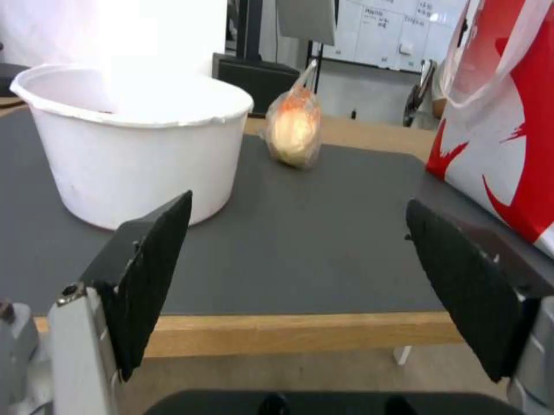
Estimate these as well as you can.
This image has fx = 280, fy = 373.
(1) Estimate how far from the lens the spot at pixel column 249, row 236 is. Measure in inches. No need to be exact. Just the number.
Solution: 12
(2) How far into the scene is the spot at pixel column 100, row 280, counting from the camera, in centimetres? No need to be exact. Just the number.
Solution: 8
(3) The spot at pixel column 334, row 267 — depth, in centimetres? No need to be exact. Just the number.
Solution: 29
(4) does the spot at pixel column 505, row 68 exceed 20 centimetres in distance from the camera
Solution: Yes.
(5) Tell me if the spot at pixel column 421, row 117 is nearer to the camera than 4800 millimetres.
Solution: Yes.
